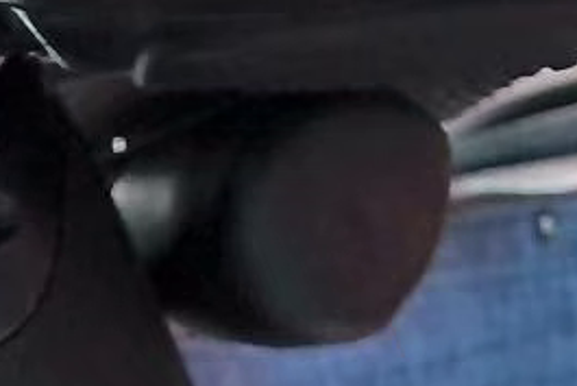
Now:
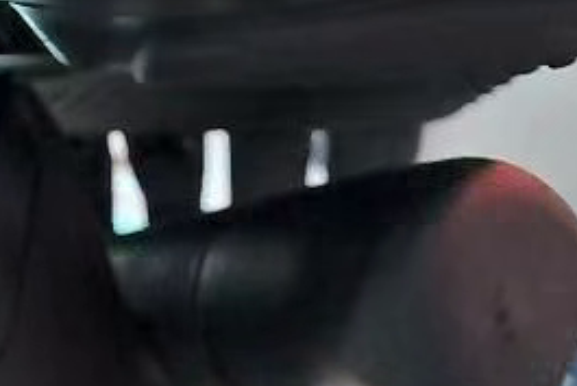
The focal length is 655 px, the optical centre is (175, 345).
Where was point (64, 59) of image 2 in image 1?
on the gripper
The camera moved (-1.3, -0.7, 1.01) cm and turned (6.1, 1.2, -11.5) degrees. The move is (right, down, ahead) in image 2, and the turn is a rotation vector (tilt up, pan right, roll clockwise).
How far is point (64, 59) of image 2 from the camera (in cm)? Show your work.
In image 1: it moves with the camera, so can't triangulate
Estimated depth ≈ 5.8 cm
